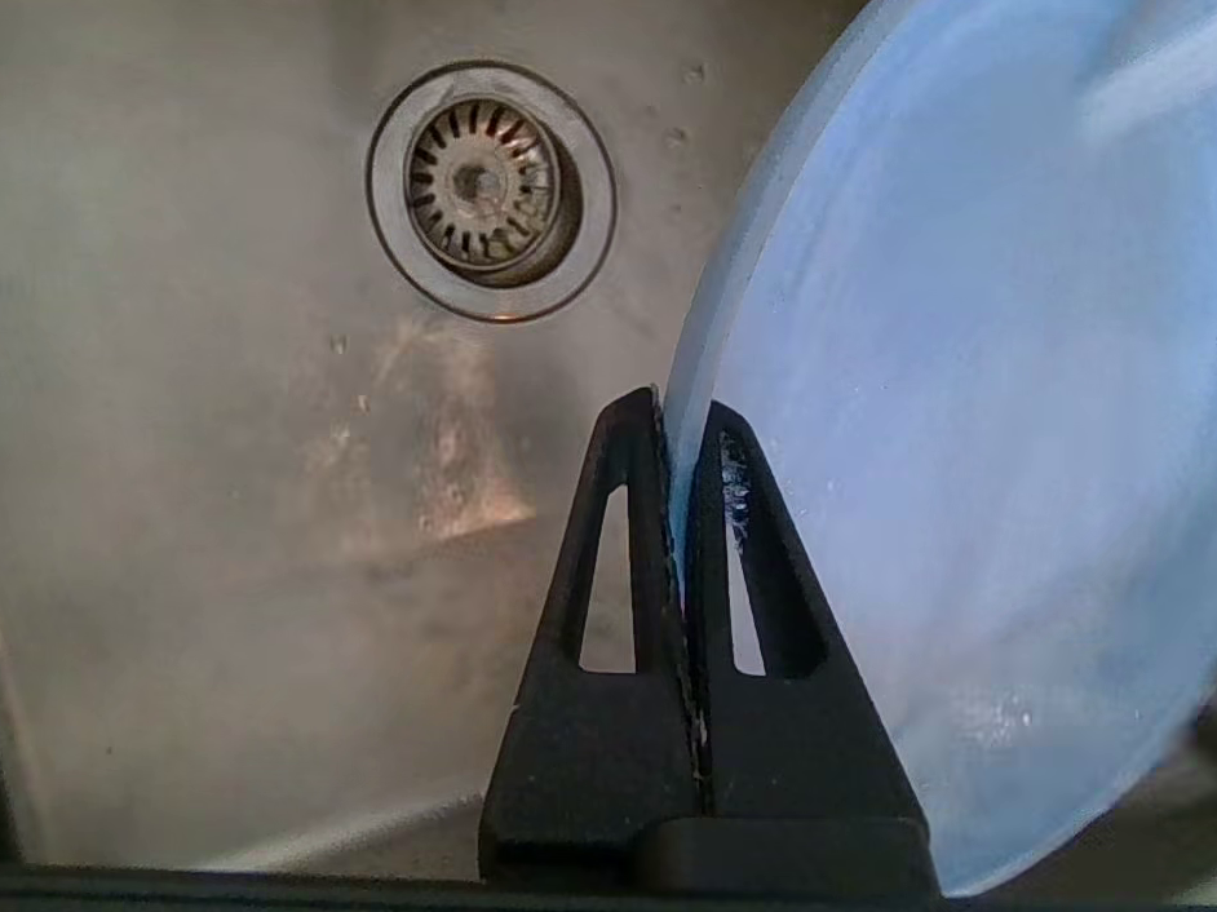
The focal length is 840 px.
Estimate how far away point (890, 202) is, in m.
0.14
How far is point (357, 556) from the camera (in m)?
0.38
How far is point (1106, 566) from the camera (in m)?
0.20
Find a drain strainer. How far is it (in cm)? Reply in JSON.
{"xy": [488, 158], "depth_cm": 39.2}
